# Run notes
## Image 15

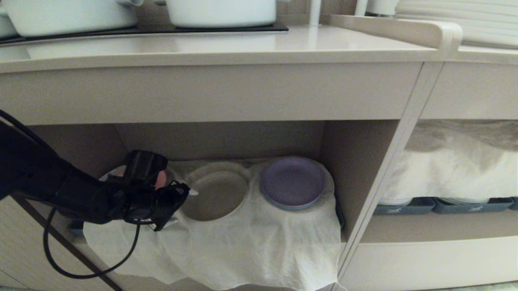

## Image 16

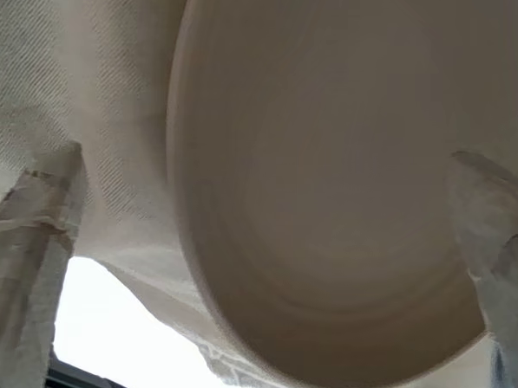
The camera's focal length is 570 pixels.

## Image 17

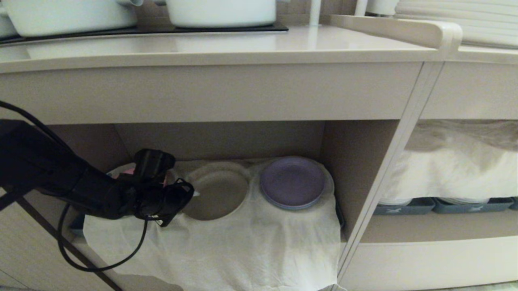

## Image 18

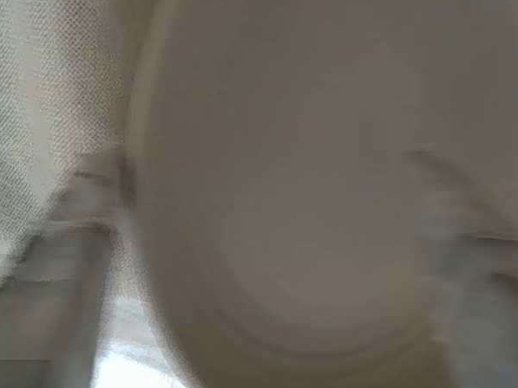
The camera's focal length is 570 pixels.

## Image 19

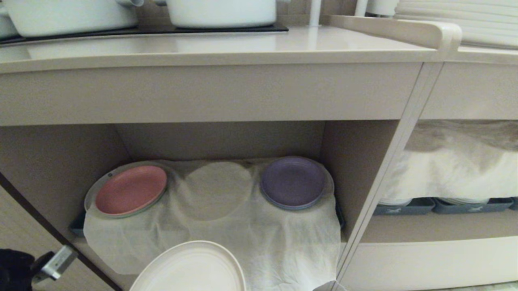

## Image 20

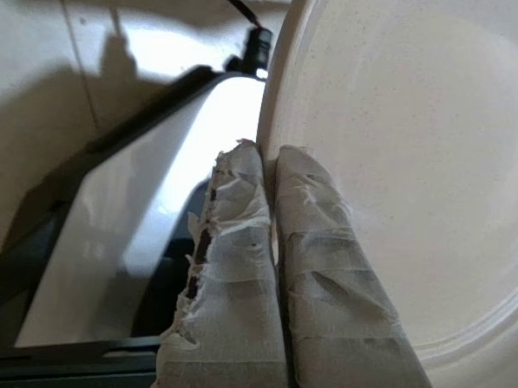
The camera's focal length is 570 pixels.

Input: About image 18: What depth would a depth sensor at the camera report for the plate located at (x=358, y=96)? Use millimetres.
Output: Around 168 mm
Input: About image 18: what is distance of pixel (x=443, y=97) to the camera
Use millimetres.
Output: Around 186 mm
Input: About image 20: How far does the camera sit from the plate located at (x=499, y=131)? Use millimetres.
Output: Around 200 mm
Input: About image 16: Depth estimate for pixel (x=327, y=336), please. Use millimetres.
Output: Around 198 mm
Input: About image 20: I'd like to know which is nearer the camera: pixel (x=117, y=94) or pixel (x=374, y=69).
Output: Pixel (x=374, y=69)
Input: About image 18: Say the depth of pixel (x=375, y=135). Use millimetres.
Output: Around 175 mm
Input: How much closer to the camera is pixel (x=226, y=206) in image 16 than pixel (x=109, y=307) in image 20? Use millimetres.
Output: 289 mm
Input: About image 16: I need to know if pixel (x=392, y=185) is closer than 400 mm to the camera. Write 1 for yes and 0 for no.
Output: 1
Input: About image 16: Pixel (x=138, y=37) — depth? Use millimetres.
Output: Around 141 mm
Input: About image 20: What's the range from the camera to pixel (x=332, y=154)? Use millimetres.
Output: Around 171 mm
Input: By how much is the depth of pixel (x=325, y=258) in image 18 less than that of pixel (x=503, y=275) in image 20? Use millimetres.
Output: 36 mm
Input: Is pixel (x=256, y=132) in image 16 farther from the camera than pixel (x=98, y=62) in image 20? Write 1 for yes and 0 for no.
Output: 0
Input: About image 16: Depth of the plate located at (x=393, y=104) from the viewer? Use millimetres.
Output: Around 198 mm
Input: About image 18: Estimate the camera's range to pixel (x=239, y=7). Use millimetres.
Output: Around 134 mm
